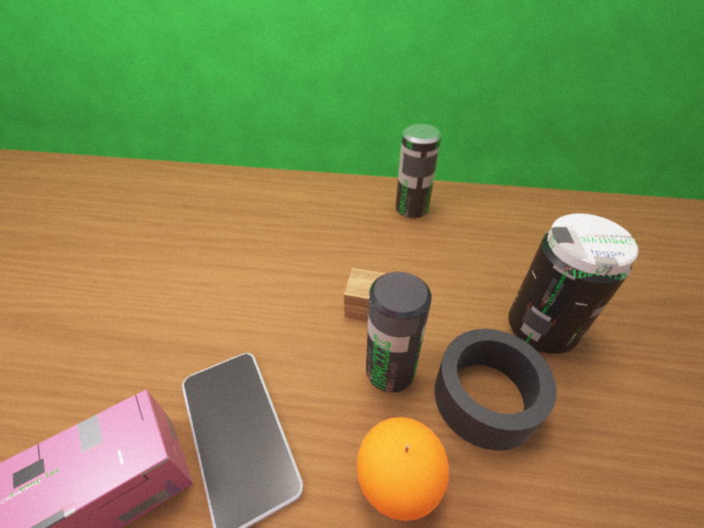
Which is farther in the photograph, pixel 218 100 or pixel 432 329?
pixel 218 100

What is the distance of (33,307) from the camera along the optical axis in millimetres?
486

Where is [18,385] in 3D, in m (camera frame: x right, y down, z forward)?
(-0.355, 0.130, 0.412)

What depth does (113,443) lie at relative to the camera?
30.5 cm

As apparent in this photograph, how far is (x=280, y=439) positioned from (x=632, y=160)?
2.611 ft

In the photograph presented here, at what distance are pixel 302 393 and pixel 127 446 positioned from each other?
16.0 cm

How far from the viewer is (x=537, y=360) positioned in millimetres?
377

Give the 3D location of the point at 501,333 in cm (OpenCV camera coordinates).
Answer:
(15.4, 7.1, 40.0)

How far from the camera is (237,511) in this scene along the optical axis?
0.323 meters

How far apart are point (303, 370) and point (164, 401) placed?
0.474 ft

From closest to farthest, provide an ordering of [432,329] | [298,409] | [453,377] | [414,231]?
[453,377]
[298,409]
[432,329]
[414,231]

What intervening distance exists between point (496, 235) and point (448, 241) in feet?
0.250

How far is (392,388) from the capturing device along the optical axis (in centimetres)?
39.4

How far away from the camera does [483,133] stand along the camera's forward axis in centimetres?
74.0

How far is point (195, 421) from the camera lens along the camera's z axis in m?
0.376

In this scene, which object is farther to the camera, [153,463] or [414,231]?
[414,231]

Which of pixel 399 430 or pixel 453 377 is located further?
pixel 453 377

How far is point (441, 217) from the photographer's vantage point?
2.002 ft

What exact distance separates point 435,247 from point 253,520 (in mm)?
394

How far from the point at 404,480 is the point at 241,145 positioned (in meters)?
0.738

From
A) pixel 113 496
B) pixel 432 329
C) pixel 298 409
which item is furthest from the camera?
pixel 432 329

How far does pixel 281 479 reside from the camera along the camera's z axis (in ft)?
1.116

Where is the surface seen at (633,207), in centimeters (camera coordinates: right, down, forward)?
(45.6, -9.2, 62.8)
